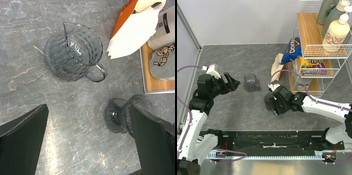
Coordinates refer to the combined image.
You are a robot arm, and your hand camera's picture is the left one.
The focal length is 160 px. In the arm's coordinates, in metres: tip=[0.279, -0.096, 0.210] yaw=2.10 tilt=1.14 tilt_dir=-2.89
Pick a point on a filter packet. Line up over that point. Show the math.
Filter packet: at (134, 32)
Spot straight below the gripper: (37, 112)
Offset right in the image: about 0.208 m
Offset up in the image: about 0.201 m
Image right, in the arm's axes = (cos(yaw), sin(yaw)) = (cos(2.10), sin(2.10)) = (-0.505, 0.863)
Image up, in the arm's axes = (-sin(yaw), cos(yaw)) = (-0.863, -0.505)
Move = offset right * image right + offset up * image up = 0.208 * (-0.505, 0.863) + 0.201 * (-0.863, -0.505) = (-0.279, 0.078) m
Target = tip + move = (0.279, -0.096) + (-0.279, 0.078) = (0.000, -0.018) m
Length of the move = sqrt((-0.279)^2 + 0.078^2) = 0.290 m
Already lined up (within 0.02 m)? 0.290 >= 0.02, so no
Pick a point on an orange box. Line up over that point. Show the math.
Orange box: at (124, 11)
Spot straight below the gripper: (37, 112)
Offset right in the image: about 0.207 m
Offset up in the image: about 0.281 m
Image right, in the arm's axes = (cos(yaw), sin(yaw)) = (cos(2.10), sin(2.10)) = (-0.505, 0.863)
Image up, in the arm's axes = (-sin(yaw), cos(yaw)) = (-0.863, -0.505)
Move = offset right * image right + offset up * image up = 0.207 * (-0.505, 0.863) + 0.281 * (-0.863, -0.505) = (-0.347, 0.037) m
Target = tip + move = (0.279, -0.096) + (-0.347, 0.037) = (-0.068, -0.059) m
Length of the move = sqrt((-0.347)^2 + 0.037^2) = 0.349 m
Already lined up (within 0.02 m)? 0.349 >= 0.02, so no
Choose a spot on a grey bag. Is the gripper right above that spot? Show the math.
Grey bag: at (174, 60)
Spot straight below the gripper: (37, 112)
Offset right in the image: about 0.335 m
Offset up in the image: about 0.146 m
Image right, in the arm's axes = (cos(yaw), sin(yaw)) = (cos(2.10), sin(2.10)) = (-0.505, 0.863)
Image up, in the arm's axes = (-sin(yaw), cos(yaw)) = (-0.863, -0.505)
Move = offset right * image right + offset up * image up = 0.335 * (-0.505, 0.863) + 0.146 * (-0.863, -0.505) = (-0.295, 0.215) m
Target = tip + move = (0.279, -0.096) + (-0.295, 0.215) = (-0.016, 0.119) m
Length of the move = sqrt((-0.295)^2 + 0.215^2) = 0.365 m
Lined up (within 0.02 m)? 0.365 >= 0.02, so no
